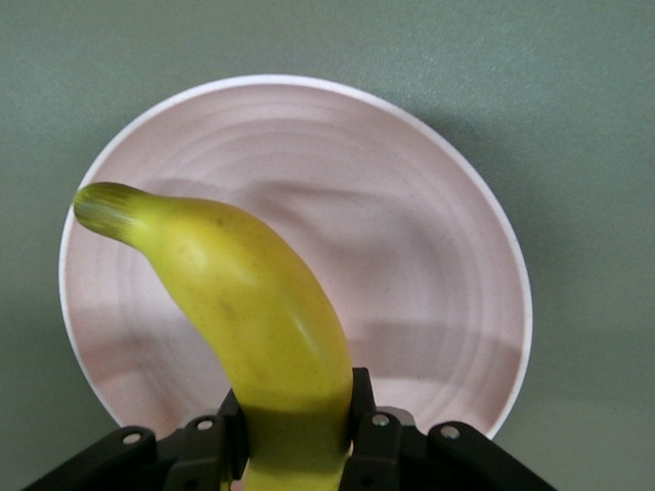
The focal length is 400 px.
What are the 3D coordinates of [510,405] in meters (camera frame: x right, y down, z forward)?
(0.071, 0.062, 0.154)

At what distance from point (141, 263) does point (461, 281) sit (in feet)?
0.470

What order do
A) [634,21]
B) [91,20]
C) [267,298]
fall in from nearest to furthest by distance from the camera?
[267,298] → [634,21] → [91,20]

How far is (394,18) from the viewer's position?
14.7cm

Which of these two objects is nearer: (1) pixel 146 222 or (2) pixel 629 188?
(1) pixel 146 222

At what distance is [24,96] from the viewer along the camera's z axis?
17.7 cm

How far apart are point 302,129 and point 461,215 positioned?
69mm

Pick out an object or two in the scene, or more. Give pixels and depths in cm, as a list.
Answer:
- pale pink plate [409, 257]: 16.6 cm
- yellow banana [257, 318]: 11.1 cm

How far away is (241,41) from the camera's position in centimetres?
15.7

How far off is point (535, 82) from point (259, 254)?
11.9cm

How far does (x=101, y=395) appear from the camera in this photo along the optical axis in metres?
0.186

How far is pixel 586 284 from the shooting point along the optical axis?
6.40 inches

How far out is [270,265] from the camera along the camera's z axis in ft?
0.372

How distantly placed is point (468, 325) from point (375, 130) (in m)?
0.088

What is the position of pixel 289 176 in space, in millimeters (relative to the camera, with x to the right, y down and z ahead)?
(-17, -29, 163)

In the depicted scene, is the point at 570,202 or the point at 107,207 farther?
the point at 570,202

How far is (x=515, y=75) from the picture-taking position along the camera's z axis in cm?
14.6

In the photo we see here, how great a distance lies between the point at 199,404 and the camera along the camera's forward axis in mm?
205
